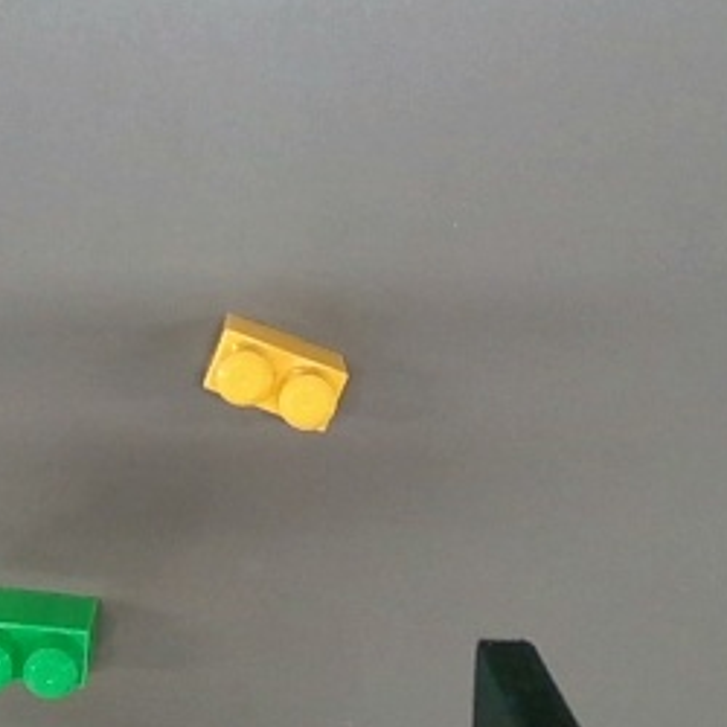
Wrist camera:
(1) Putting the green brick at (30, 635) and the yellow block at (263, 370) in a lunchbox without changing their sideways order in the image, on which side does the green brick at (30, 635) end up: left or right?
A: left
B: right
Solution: A: left
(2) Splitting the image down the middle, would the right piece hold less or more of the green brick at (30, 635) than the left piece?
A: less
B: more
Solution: A: less
